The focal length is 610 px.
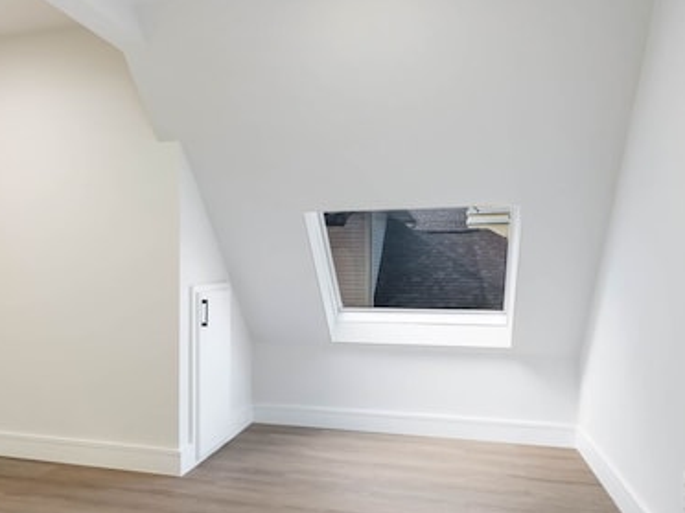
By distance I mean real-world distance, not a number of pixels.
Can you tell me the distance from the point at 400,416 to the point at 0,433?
258cm

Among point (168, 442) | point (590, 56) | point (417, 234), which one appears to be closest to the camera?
point (590, 56)

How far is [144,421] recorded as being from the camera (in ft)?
11.1

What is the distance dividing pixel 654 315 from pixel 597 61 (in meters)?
1.11

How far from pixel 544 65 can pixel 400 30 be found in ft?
2.14

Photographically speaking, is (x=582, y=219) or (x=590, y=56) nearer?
(x=590, y=56)

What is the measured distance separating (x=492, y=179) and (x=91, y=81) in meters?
2.31

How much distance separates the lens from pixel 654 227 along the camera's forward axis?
258 cm

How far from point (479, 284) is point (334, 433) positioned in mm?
1408

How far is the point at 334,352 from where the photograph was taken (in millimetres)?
4338

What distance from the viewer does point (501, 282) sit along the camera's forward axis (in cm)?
416

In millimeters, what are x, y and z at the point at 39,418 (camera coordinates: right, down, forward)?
(-1840, 985, 3526)

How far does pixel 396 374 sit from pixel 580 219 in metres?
1.58

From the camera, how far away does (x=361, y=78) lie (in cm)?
295

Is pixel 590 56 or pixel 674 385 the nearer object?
pixel 674 385

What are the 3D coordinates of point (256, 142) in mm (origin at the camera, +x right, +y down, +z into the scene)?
(-472, -617, 3287)

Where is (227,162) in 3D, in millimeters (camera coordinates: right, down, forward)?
(-657, -529, 3402)

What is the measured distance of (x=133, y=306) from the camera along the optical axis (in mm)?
3382

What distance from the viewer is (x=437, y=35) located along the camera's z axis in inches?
111

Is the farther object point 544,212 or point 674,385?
point 544,212

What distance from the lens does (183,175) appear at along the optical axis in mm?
3357

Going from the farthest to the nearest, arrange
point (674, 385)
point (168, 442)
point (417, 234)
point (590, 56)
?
point (417, 234), point (168, 442), point (590, 56), point (674, 385)

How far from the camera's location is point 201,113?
3.19 metres
